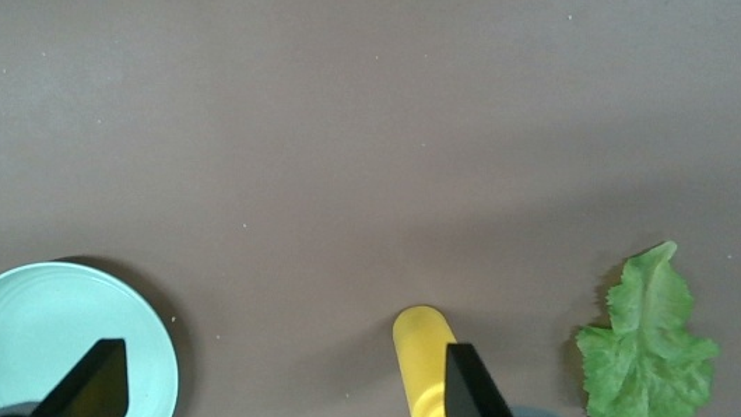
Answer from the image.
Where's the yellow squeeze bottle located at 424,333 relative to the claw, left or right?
right
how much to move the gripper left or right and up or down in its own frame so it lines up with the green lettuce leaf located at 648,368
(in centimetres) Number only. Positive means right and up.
[+28.9, -15.4]
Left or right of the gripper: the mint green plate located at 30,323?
left
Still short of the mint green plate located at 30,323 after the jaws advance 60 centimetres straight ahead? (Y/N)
N
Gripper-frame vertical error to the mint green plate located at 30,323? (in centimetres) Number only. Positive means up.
-12.0
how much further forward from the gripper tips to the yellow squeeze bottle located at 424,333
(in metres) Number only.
0.238
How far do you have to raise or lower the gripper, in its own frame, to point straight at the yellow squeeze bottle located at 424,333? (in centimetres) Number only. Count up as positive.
-10.3
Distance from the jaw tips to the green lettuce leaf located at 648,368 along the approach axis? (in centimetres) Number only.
27.7
